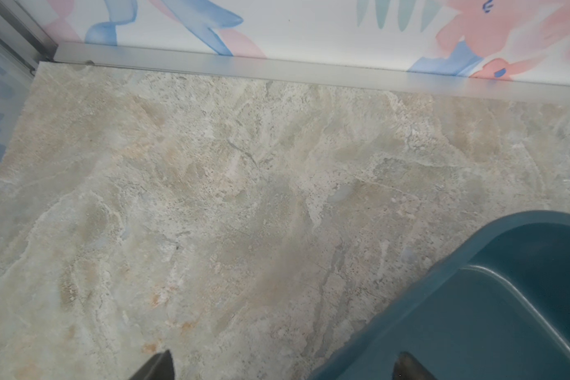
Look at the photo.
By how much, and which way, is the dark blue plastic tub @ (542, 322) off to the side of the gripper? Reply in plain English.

In the left-right direction, the dark blue plastic tub @ (542, 322) is displaced from the claw by 16.2 centimeters right.

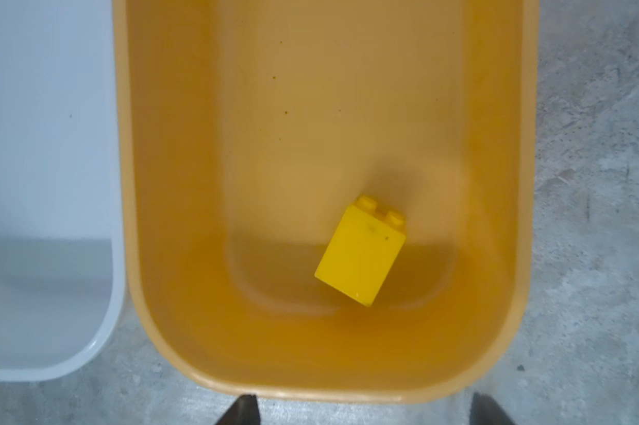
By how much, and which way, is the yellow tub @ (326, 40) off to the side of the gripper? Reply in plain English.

In the left-right direction, the yellow tub @ (326, 40) is displaced from the claw by 1.9 centimeters left.

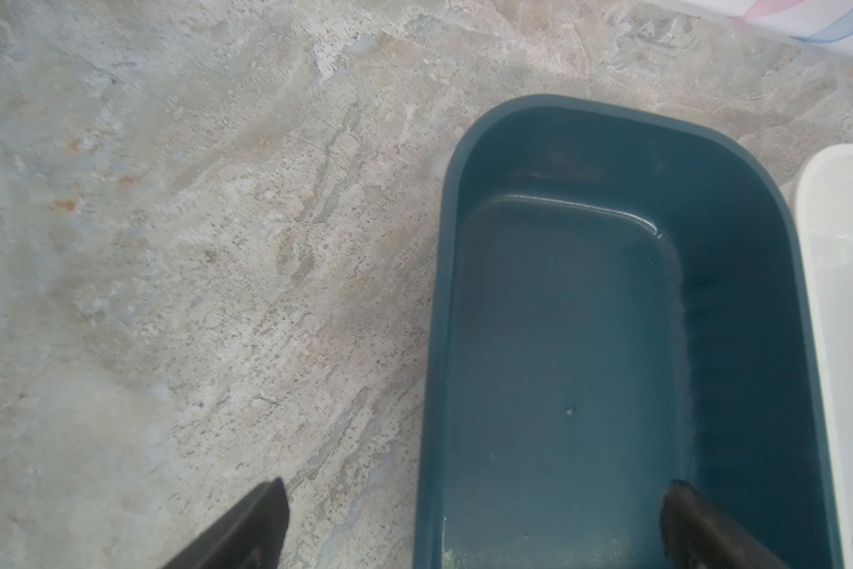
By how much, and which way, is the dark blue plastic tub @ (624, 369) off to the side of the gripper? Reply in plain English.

In the left-right direction, the dark blue plastic tub @ (624, 369) is displaced from the claw by 8.4 centimeters right.

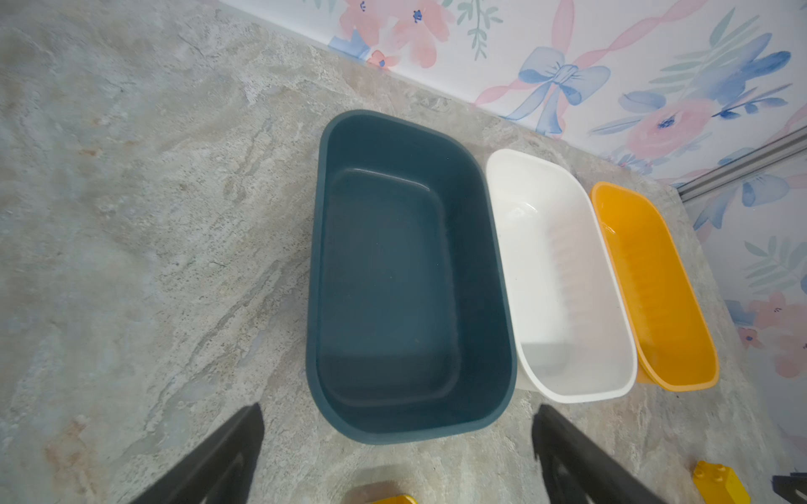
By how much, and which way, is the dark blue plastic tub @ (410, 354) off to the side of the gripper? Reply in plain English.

In the left-right direction, the dark blue plastic tub @ (410, 354) is displaced from the claw by 1.4 centimeters right.

